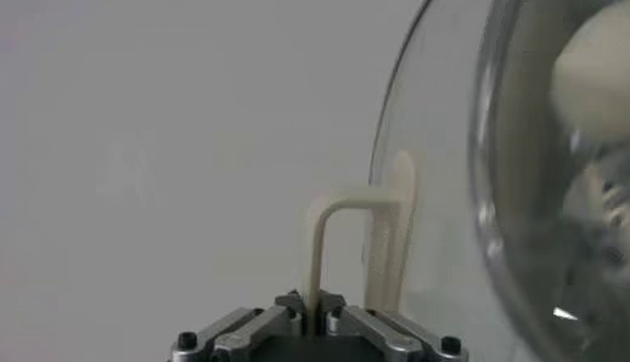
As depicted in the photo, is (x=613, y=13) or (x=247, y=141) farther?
(x=247, y=141)

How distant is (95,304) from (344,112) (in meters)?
0.40

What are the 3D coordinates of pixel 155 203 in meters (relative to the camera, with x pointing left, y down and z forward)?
(0.193, 0.027, 0.469)

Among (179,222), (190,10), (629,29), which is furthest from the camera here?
(179,222)

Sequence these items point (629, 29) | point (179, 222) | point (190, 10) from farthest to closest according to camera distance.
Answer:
point (179, 222), point (190, 10), point (629, 29)

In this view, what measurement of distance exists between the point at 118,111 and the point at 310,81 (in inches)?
8.68

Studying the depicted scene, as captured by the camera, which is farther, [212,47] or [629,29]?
[212,47]

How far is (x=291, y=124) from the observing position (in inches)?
18.04

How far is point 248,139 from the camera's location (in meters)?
0.46

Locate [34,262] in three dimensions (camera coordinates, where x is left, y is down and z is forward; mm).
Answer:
(358, 104, 483)

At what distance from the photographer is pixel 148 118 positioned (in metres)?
0.45

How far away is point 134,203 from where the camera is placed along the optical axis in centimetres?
47.0

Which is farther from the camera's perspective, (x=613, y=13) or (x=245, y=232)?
(x=245, y=232)

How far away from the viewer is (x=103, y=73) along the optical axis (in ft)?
1.43

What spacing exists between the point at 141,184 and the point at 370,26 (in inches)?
12.43

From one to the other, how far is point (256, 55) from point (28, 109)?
0.27 meters

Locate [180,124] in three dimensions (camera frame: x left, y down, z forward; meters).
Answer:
(0.154, -0.064, 0.452)

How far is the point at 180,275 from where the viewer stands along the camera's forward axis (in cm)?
48.9

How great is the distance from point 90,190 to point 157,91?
0.483ft

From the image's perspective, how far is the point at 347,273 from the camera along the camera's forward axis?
495 mm

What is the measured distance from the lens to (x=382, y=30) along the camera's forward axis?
44.3cm

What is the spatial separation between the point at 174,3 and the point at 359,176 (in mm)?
278

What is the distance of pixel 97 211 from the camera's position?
1.548 feet
